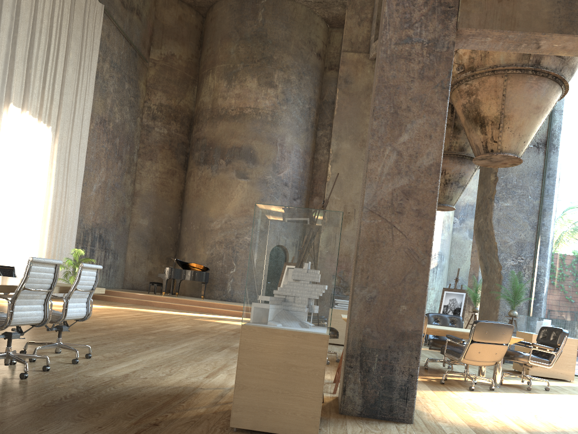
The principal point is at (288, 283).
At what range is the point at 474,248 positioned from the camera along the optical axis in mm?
14606

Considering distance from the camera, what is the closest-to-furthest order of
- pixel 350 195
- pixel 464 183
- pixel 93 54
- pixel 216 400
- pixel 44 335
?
pixel 216 400, pixel 44 335, pixel 350 195, pixel 464 183, pixel 93 54

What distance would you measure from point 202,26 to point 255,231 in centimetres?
2625

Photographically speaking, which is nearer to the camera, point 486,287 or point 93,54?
point 486,287

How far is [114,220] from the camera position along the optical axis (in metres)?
17.3

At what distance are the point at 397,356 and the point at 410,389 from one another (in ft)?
0.97

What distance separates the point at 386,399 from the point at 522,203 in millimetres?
7837

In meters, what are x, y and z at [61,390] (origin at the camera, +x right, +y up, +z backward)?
(-1.80, -0.84, -3.91)

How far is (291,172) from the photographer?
18.5 metres

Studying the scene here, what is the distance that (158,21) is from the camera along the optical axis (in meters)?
18.7

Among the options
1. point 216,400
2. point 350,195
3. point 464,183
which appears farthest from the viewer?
point 464,183

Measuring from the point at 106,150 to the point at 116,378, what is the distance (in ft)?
43.9

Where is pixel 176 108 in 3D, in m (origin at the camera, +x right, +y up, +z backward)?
(-4.36, 6.83, -19.29)

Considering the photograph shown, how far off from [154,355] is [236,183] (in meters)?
12.7

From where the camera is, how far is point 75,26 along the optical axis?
525 inches

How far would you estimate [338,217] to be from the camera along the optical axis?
160ft

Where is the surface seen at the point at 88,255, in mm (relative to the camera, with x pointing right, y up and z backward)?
(-6348, 899, -15694)

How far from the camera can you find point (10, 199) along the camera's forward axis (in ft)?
37.9

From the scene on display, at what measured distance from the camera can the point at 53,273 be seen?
4.47m

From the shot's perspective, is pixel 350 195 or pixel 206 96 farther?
pixel 206 96

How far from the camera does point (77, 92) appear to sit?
45.0ft

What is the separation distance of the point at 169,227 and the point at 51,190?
666cm

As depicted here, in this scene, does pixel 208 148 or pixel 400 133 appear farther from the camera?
pixel 208 148
